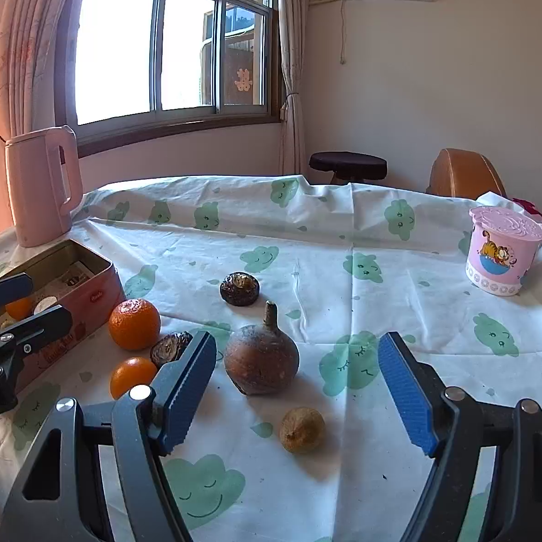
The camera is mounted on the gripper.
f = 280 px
In this picture, how far from the camera is the brown fruit at x=261, y=361 in centimetres? A rough figure will do. Answer: 16 centimetres.
Do you know how wide the brown fruit at x=261, y=361 is in centimetres? A rough figure will do. Answer: 5 centimetres.
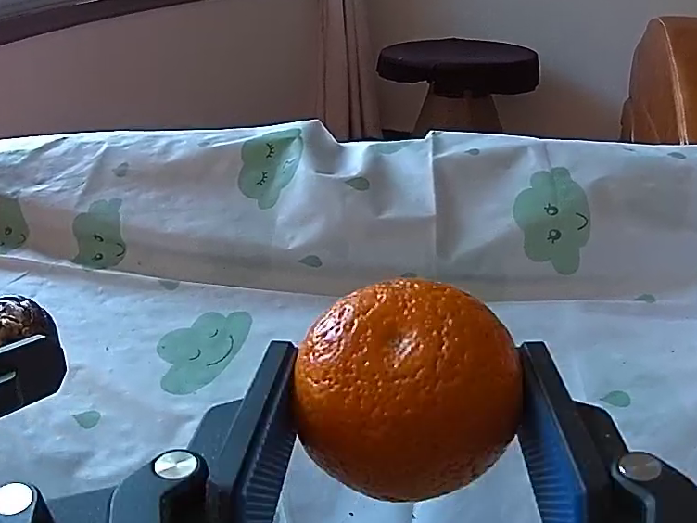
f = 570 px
In this picture, how far from the camera is the orange in centimetres? A rough figure will do. Answer: 10 centimetres.
Do you know how wide the orange is in centimetres? A rough figure will do. Answer: 4 centimetres.
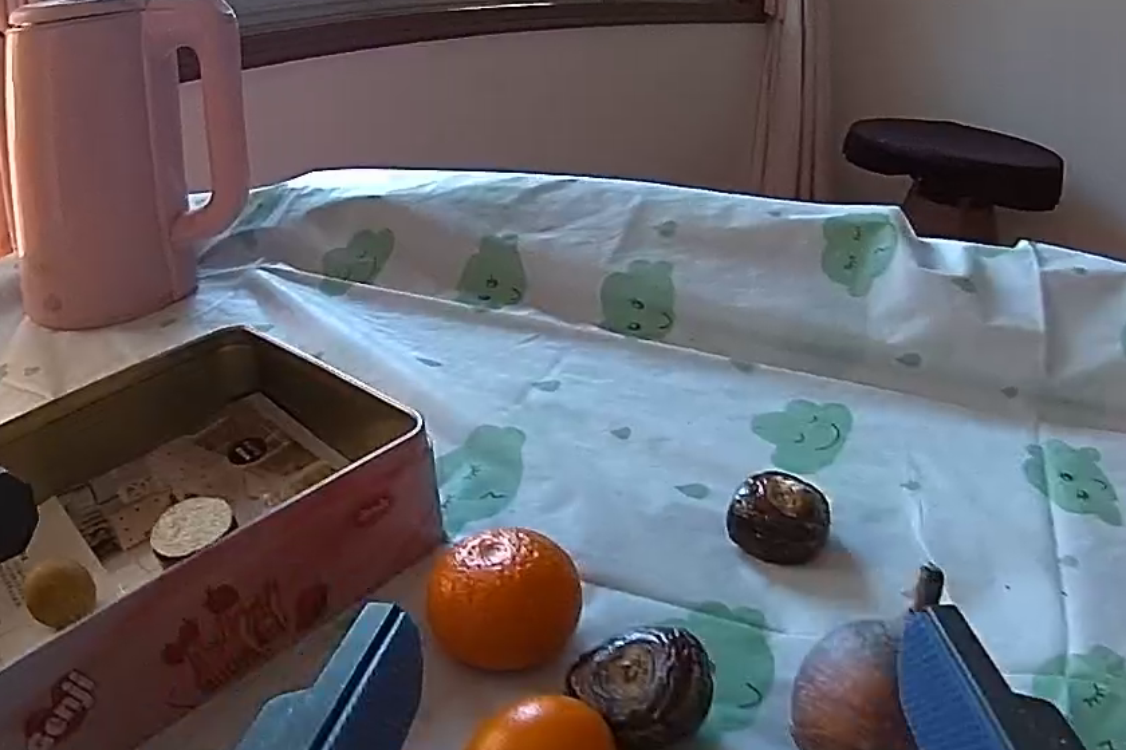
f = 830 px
In this picture, how far from the camera is the largest in centimetres? A rough figure will do. Answer: 22 centimetres.
Do you know how wide the largest is in centimetres? A rough figure will do. Answer: 5 centimetres.
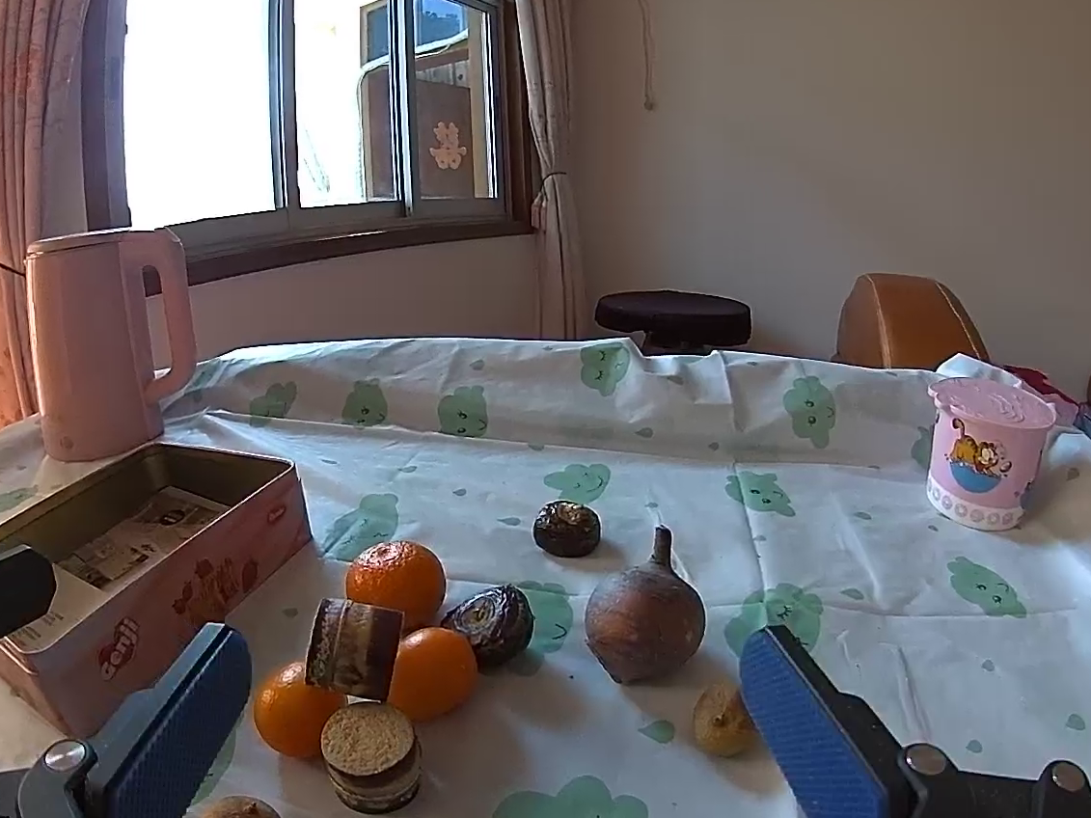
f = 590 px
In this picture, how far from the camera is the brown pointed fruit in centimetres? A rough figure will do. Answer: 21 centimetres.
Do you know how wide the brown pointed fruit is in centimetres? A rough figure will do. Answer: 5 centimetres.
